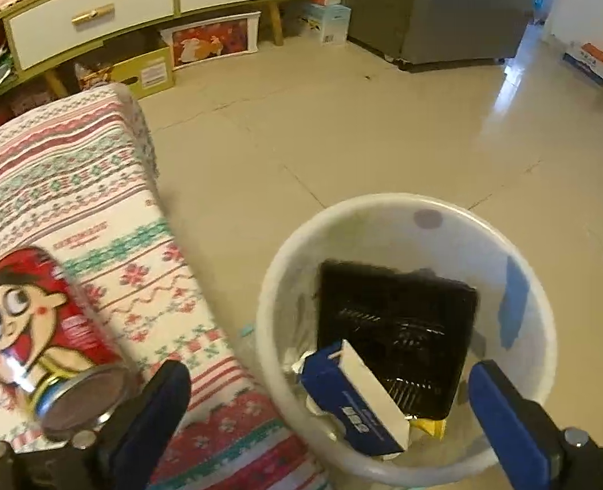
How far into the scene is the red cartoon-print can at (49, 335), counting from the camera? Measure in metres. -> 0.104 metres
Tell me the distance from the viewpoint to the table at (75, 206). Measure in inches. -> 8.2 inches
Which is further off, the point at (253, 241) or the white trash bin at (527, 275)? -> The point at (253, 241)
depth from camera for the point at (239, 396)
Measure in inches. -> 5.8 inches
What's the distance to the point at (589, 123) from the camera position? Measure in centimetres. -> 114.7 centimetres
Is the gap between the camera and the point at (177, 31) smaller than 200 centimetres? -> Yes
